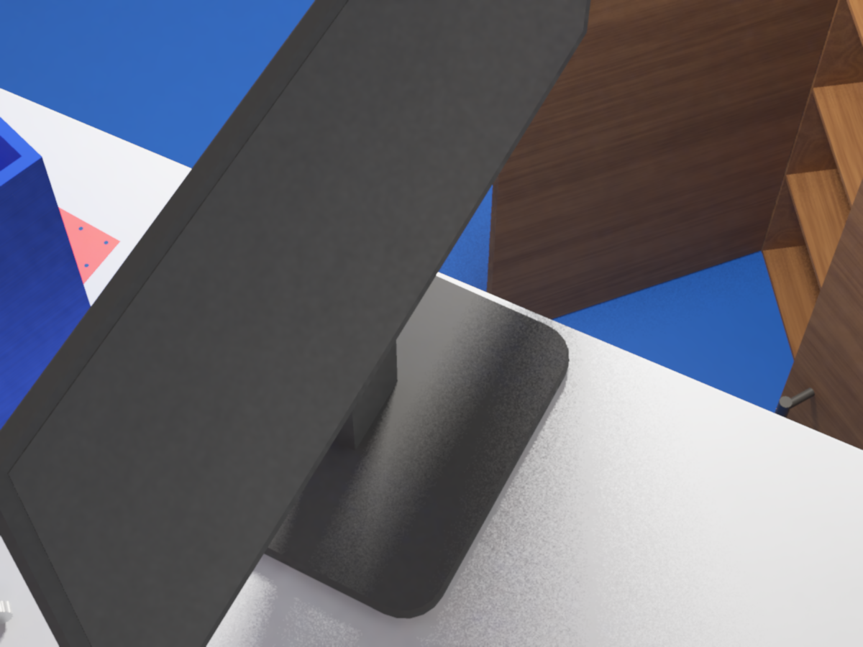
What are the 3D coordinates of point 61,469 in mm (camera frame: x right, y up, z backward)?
(-137, -54, -638)

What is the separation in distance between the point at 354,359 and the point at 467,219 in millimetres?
144

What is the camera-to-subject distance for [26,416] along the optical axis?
1.965 feet

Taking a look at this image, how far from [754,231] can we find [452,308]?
3.260 feet

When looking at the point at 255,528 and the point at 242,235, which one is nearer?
the point at 242,235

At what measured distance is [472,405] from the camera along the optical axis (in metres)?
1.078

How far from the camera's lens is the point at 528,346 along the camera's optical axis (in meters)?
1.100

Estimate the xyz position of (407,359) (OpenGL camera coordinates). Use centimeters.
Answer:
(-1.5, -2.3, -109.5)

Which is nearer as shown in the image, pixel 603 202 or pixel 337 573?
pixel 337 573

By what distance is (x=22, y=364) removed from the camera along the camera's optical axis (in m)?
1.035

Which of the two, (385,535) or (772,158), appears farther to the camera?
(772,158)

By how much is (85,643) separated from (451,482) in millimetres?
353

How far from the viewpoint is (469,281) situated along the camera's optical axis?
205.8cm

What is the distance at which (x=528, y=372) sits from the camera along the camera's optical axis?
1.090 metres

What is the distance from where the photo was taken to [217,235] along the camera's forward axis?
2.240ft

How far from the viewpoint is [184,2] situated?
2.278 m

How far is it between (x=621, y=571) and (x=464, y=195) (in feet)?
0.800
